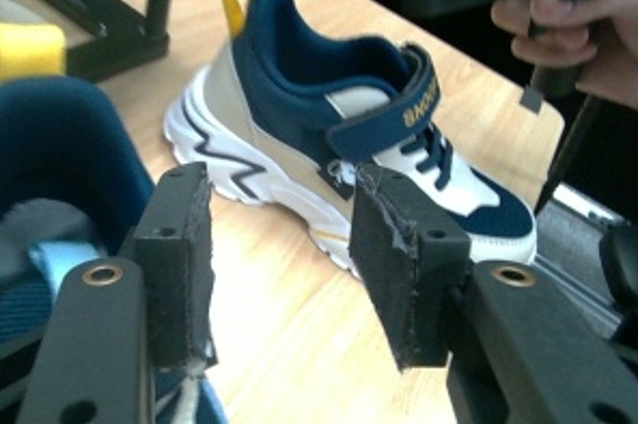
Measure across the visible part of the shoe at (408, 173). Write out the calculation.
Actual size ~ 19.5 cm
Endpoints: (217, 58), (534, 250)
Size in pixels = sqrt((534 - 217)**2 + (250 - 58)**2) = 371 px
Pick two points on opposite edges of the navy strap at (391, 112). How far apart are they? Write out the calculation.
Actual size ~ 5.9 cm
Endpoints: (347, 160), (432, 68)
Size in pixels = sqrt((432 - 347)**2 + (160 - 68)**2) = 125 px
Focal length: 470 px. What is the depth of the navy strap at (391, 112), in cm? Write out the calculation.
Depth = focal length * actual size / size in pixels = 470 * 5.9 / 125 = 22.2 cm
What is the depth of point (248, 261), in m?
0.248
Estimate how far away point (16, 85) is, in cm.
13.6
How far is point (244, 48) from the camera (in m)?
0.228
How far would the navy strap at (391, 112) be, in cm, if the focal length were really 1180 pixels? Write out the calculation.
Depth = focal length * actual size / size in pixels = 1180 * 5.9 / 125 = 55.7 cm
